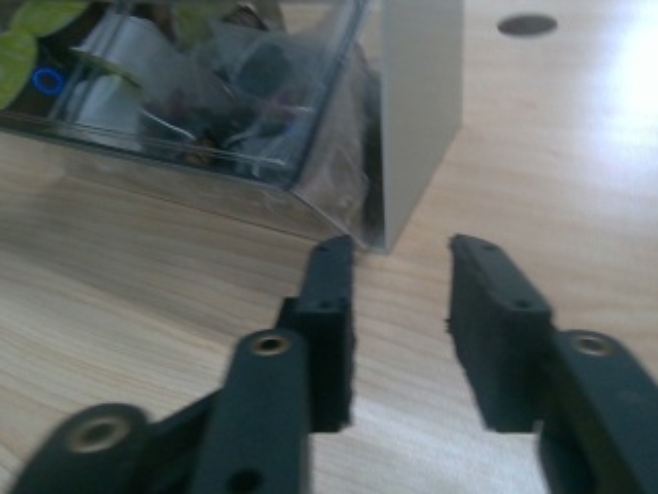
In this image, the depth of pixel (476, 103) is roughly 30.3 cm.
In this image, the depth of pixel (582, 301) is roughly 18.3 cm.
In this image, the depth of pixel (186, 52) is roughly 23.9 cm.
